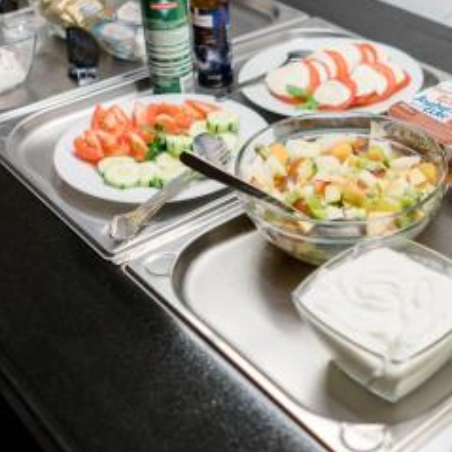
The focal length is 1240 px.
Q1. From end to end, how long is the glass bowl of fruit salad? (in centimeters) No need to be exact. Digits only.
A1. 20

Q2. Give the 3D distance separating the white plate of vegetables at pixel (146, 144) and the glass bowl of fruit salad at pixel (341, 182). (in centimeters) No need to be exact. Digits only.
A2. 25

Q3. What's the distance from my viewpoint to the white plate of vegetables? (in centimeters) No need to be exact. Digits only.
A3. 130

